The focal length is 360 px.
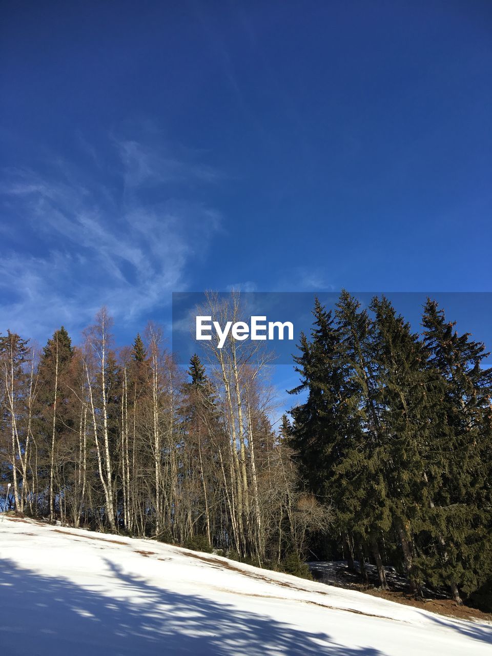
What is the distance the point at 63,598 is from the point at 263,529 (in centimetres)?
1407

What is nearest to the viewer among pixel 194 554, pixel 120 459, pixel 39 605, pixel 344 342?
pixel 39 605

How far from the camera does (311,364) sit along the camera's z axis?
73.3ft

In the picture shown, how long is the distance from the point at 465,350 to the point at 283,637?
1918 cm

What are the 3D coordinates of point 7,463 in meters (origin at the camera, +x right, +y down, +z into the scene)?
(-15.92, 9.05, 24.05)

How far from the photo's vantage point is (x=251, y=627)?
15.5ft

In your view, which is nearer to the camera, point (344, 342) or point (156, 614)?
point (156, 614)

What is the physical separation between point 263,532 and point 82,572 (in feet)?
37.7

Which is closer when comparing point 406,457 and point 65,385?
point 406,457

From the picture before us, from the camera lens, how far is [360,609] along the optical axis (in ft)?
30.7

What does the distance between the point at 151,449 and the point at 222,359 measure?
692cm

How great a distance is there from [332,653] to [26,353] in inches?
974

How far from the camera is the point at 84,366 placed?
2067cm

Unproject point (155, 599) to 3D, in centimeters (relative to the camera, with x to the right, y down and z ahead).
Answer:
(-137, 410, 544)

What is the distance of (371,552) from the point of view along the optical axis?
24.7 m

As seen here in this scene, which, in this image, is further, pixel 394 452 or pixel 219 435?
pixel 219 435

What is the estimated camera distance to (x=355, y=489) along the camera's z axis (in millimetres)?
16797

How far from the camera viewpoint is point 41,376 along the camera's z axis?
24.4 metres

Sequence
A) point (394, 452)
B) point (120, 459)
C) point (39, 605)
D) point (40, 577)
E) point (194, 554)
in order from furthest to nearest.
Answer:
1. point (120, 459)
2. point (394, 452)
3. point (194, 554)
4. point (40, 577)
5. point (39, 605)

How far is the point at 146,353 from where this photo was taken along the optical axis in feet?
78.5

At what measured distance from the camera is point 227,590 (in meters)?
7.92

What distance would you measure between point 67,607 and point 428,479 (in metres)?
17.3

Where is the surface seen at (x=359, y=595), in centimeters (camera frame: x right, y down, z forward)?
(401, 946, 1273)
